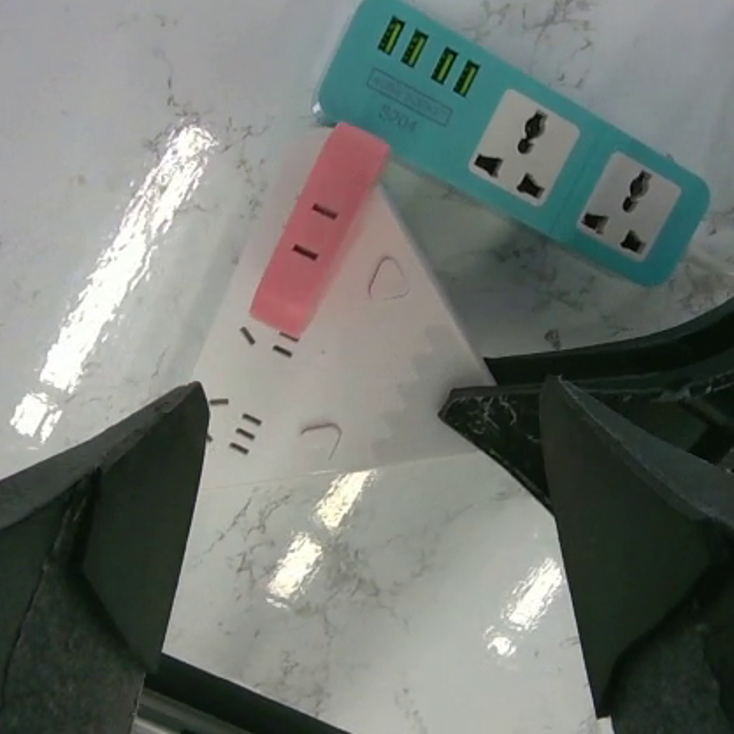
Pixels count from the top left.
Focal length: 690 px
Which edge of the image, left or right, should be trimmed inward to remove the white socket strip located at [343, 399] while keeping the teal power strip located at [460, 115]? left
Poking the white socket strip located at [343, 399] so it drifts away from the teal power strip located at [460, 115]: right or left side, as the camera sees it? right
